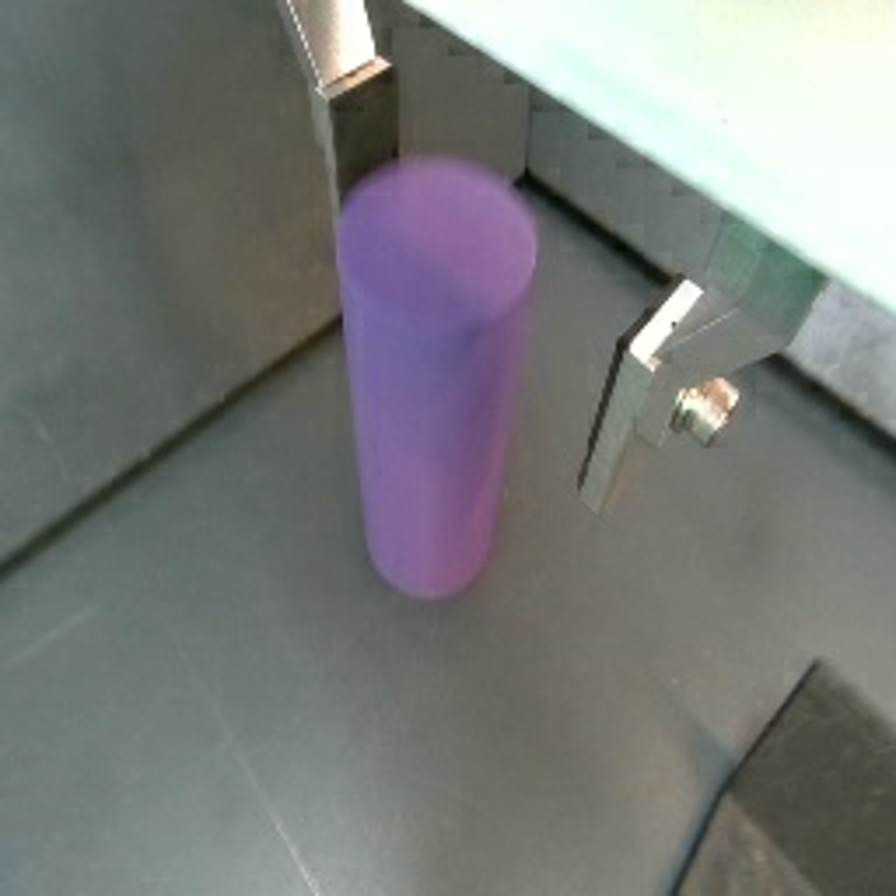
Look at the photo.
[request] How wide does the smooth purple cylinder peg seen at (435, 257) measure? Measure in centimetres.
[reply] The smooth purple cylinder peg seen at (435, 257): about 4.3 centimetres.
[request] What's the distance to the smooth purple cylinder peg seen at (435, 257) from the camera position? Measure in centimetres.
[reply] I'd estimate 13.0 centimetres.
